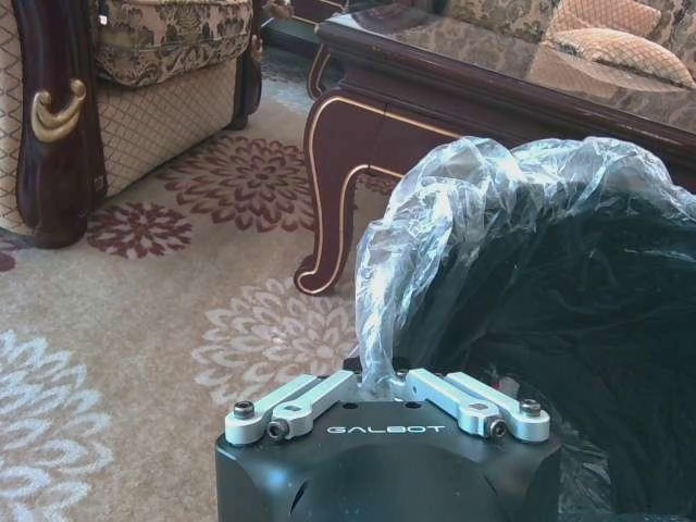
- Depth order question: does point (666,46) come after point (477,88) going away from the camera? Write 1 for yes and 0 for no.
- 1
- Is point (133,396) or point (320,332) the nearer one?
- Point (133,396) is closest.
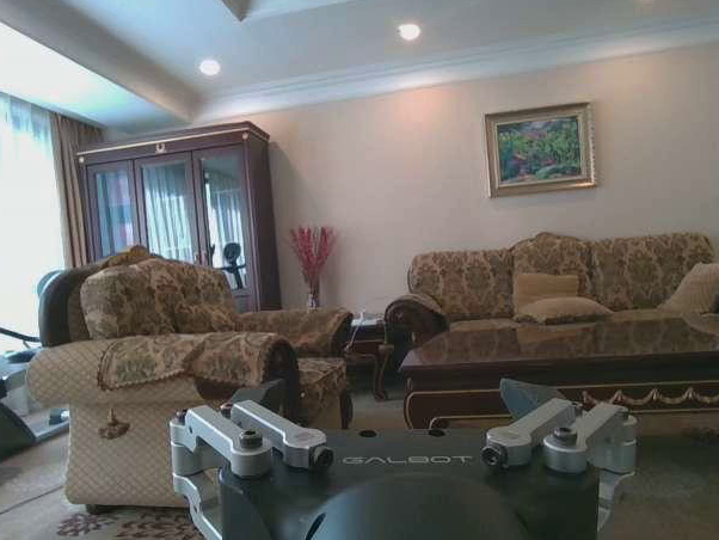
- Depth order question: does point (141,525) come after point (149,32) going away from the camera? Write 1 for yes and 0 for no.
- 0
- Is point (12,424) or point (85,63) the nearer one?
- Point (12,424) is closest.
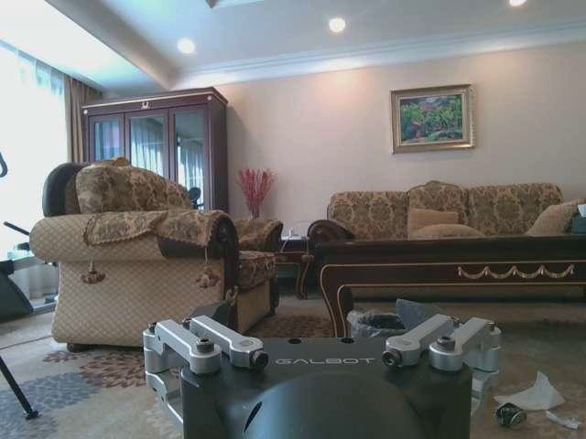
- Depth order question: does point (323,49) come after point (16,364) going away from the camera? Write 1 for yes and 0 for no.
- 1
- Is point (58,404) or point (279,111) the nearer one?
- Point (58,404) is closest.
